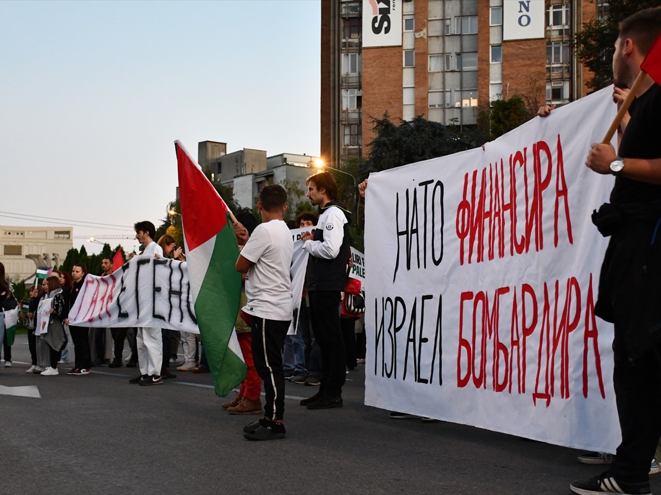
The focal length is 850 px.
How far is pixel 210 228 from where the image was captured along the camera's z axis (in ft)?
22.7

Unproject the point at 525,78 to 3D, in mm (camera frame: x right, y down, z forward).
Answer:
(14385, -12486, 63146)

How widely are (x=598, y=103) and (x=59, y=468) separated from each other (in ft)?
12.8

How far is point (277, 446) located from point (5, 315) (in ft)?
30.9

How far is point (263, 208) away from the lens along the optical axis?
22.0 feet

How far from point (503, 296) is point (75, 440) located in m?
3.25

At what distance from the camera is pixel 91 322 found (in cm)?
1209

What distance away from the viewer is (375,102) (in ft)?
217

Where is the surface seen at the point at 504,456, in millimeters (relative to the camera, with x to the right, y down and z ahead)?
(1093, 1313, 5361)

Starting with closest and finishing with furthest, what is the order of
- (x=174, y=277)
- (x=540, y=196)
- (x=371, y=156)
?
(x=540, y=196), (x=174, y=277), (x=371, y=156)

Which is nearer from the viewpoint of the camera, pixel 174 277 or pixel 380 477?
pixel 380 477

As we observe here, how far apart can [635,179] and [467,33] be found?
62733 mm

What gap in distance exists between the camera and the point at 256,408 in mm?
7563

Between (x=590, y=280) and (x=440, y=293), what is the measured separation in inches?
63.0

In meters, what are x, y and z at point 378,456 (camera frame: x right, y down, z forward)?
(0.31, 1.33, 5.40)

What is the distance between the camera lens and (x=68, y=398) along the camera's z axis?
881 cm

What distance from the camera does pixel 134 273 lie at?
11.5m

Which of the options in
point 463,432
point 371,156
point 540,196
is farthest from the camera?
point 371,156

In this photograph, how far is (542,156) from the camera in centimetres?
538

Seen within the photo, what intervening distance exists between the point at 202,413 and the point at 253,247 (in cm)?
203

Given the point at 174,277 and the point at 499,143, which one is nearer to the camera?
the point at 499,143

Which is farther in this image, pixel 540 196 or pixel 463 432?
pixel 463 432

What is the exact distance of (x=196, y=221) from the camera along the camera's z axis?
696 centimetres
